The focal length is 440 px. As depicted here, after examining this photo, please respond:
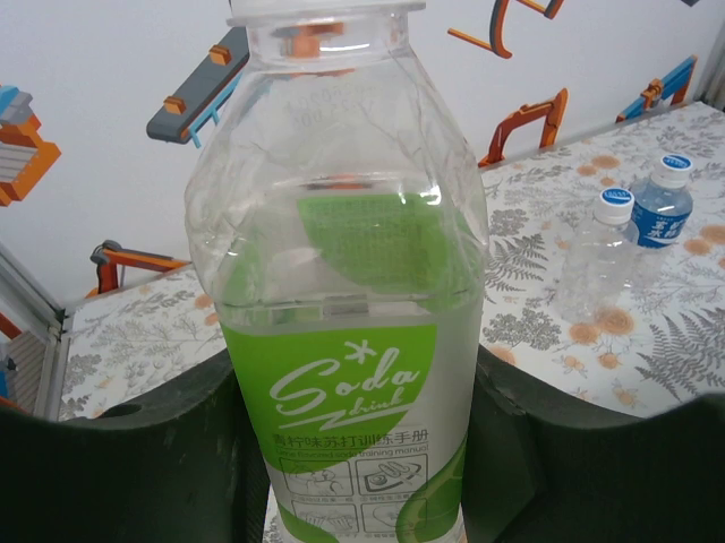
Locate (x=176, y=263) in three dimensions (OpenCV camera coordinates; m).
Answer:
(-0.287, -0.015, 0.697)

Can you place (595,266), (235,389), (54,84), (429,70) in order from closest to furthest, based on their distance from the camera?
(235,389) < (595,266) < (54,84) < (429,70)

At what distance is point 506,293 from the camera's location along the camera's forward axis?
0.550 meters

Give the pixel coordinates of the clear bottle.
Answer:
(600, 255)

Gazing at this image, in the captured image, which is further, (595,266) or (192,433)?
(595,266)

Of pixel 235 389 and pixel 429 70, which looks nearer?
pixel 235 389

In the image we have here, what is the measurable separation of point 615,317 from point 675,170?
0.170 meters

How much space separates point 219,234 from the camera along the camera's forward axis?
7.7 centimetres

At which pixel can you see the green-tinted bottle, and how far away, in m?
(341,260), 0.074 m

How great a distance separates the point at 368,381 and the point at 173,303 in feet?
1.959

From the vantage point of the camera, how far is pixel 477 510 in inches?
3.86

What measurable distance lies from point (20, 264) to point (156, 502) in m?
0.703

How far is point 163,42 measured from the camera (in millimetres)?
506

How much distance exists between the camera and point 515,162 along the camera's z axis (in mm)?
742

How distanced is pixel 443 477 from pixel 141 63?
572mm

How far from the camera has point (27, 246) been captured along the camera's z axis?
1.961 feet

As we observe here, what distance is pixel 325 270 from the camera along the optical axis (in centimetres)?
7.5

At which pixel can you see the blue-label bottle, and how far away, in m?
(659, 208), 0.447 m

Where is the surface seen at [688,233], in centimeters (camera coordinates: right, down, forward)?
(43.5, -5.1, 57.8)

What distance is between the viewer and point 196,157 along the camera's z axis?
0.604 meters
